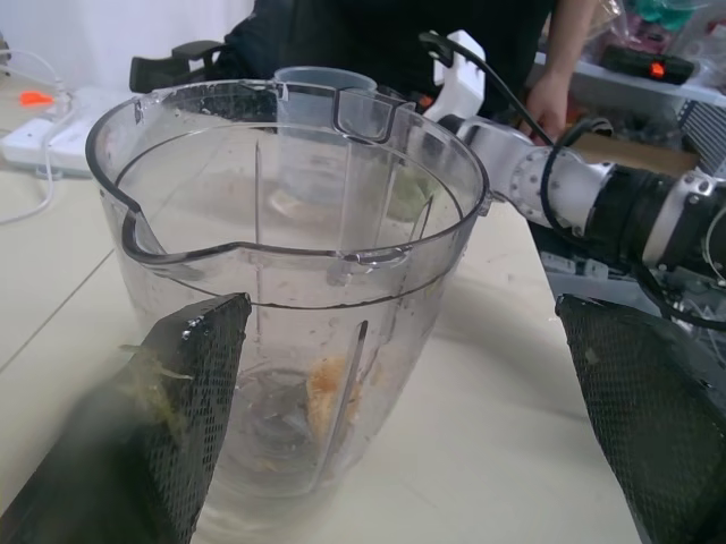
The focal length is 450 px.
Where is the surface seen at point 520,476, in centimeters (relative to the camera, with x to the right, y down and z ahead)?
(9.4, 11.9, 26.2)

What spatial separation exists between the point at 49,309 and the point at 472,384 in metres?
0.29

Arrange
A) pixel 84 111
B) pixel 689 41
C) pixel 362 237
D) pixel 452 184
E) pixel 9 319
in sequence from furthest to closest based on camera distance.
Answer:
pixel 689 41 → pixel 84 111 → pixel 9 319 → pixel 362 237 → pixel 452 184

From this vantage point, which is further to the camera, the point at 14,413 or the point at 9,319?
the point at 9,319

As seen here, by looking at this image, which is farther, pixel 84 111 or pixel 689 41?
pixel 689 41

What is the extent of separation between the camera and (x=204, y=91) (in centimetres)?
17.7

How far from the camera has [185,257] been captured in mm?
98

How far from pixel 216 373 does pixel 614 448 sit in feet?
0.23

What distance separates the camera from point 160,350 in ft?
0.21

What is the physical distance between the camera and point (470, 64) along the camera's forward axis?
34.0cm

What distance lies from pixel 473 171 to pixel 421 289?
0.187 feet

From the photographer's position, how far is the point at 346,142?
213 mm

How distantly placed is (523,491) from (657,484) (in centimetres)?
21.7

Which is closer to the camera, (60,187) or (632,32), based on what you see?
(60,187)

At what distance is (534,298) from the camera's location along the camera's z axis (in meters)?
0.41

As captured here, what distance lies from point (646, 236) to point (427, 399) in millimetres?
172

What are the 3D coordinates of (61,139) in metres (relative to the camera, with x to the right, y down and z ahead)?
(-0.284, -0.130, 0.416)

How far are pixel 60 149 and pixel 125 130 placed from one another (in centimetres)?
34.1

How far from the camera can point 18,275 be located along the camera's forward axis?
31.9 cm

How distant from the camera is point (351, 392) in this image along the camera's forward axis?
158mm

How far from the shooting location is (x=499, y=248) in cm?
46.7

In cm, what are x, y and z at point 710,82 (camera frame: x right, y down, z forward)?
(98.4, -54.9, 123.2)

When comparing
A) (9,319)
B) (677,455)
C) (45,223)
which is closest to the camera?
(677,455)
